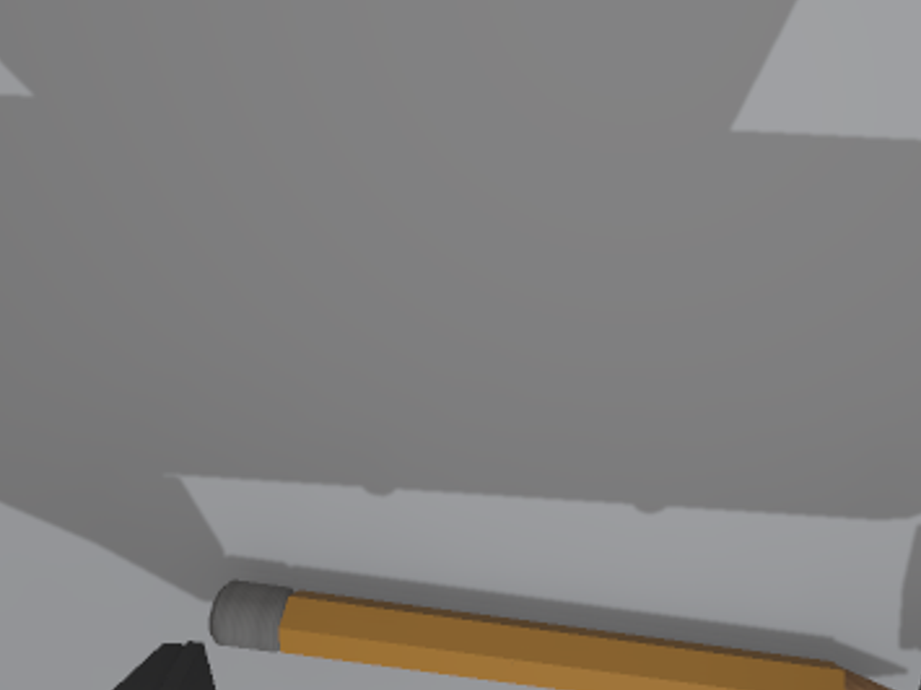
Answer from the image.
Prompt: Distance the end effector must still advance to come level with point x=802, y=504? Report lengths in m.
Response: 0.008 m.

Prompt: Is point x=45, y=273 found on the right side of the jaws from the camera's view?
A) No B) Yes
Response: A

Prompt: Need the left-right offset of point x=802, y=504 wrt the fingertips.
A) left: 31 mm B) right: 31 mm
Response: B

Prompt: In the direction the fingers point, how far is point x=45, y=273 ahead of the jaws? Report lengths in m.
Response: 0.014 m.

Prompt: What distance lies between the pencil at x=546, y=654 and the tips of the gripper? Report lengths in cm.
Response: 0.4 cm.

